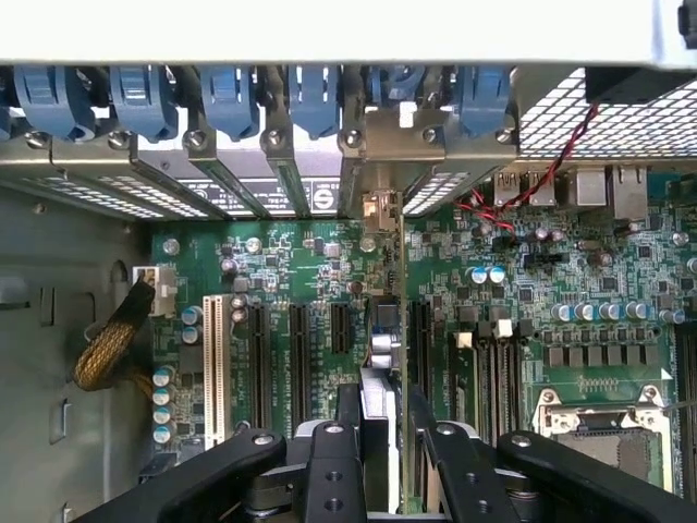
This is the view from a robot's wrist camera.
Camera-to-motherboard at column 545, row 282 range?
22.5 cm or so.
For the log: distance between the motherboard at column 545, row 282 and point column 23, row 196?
Looks like 22.9 cm.
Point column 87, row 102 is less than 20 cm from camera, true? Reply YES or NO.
YES
